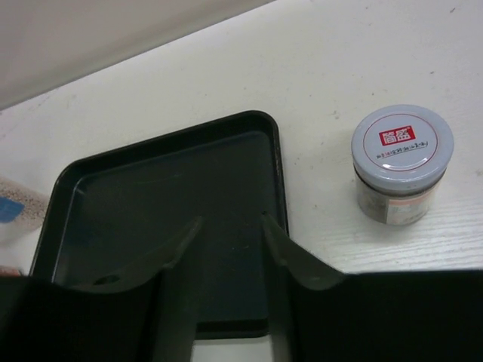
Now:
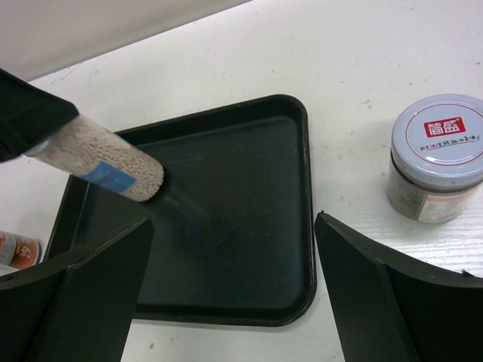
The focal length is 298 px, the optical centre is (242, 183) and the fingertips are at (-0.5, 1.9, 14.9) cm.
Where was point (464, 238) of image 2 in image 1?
[430, 237]
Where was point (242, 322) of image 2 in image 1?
[226, 335]
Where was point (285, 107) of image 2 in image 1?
[258, 122]
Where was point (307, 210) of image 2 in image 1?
[282, 220]
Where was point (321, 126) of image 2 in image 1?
[292, 138]
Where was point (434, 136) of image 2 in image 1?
[388, 145]
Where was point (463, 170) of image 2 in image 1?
[415, 175]
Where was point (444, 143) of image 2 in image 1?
[397, 150]
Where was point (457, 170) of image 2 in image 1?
[410, 175]
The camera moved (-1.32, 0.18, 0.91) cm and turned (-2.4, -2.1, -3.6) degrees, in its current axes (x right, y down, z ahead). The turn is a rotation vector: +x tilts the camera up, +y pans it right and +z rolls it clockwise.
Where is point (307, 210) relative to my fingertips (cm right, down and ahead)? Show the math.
Same point in image 1: (282, 220)
Lens distortion: small
Corrected for the turn = (282, 220) rotated by (2.4, 2.1, 3.6) degrees = (291, 210)
Disparity in x = 291 - 307 = -16 px
Pixels from centre = 291 - 242 = 49 px
Depth = (focal length * move right - pixels from centre * move ahead) / disparity = (298 * (-1.32) - 49 * 0.91) / (-16) = (-393.36 - 44.59) / (-16) = -437.95 / (-16) = 27.4 cm
Right of the camera = (x - centre x) * depth / focal length = (307 - 242) * 27.4 / 298 = 6.0 cm
Down from the camera = (y - centre y) * depth / focal length = (210 - 183) * 27.4 / 298 = 2.5 cm
From the fingertips = (right, down, depth) - fingertips = (6.0, 2.5, 27.4) - (-0.5, 1.9, 14.9) = (6.5, 0.6, 12.5) cm
Would the fingertips close on that exact spot? no
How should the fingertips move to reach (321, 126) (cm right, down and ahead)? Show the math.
Same point in image 1: (292, 138)
Lens distortion: small
Corrected for the turn = (292, 138) rotated by (2.4, 2.1, 3.6) degrees = (307, 128)
Disparity in x = 307 - 321 = -14 px
Pixels from centre = 307 - 242 = 65 px
Depth = (focal length * move right - pixels from centre * move ahead) / disparity = (298 * (-1.32) - 65 * 0.91) / (-14) = (-393.36 - 59.15) / (-14) = -452.51 / (-14) = 32.3 cm
Right of the camera = (x - centre x) * depth / focal length = (321 - 242) * 32.3 / 298 = 8.6 cm
Down from the camera = (y - centre y) * depth / focal length = (126 - 183) * 32.3 / 298 = -6.2 cm
From the fingertips = (right, down, depth) - fingertips = (8.6, -6.2, 32.3) - (-0.5, 1.9, 14.9) = (9.1, -8.1, 17.4) cm
Would the fingertips close on that exact spot? no
